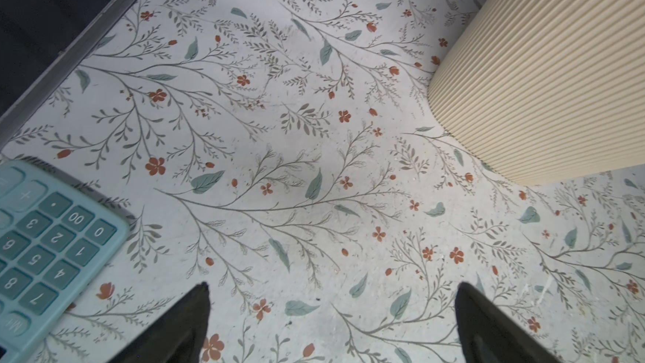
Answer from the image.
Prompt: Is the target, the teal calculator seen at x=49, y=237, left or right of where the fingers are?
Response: Looks like left.

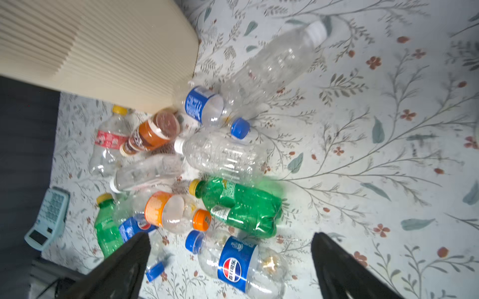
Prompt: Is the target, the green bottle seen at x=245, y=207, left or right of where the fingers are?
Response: Looks like right.

